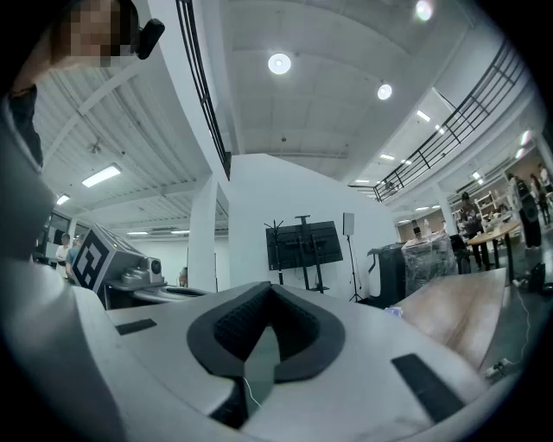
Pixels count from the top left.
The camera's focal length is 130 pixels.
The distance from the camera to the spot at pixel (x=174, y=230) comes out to 3.5 m.
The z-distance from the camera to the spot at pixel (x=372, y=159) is 5.2 m.
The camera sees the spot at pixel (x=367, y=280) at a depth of 2.2 m.
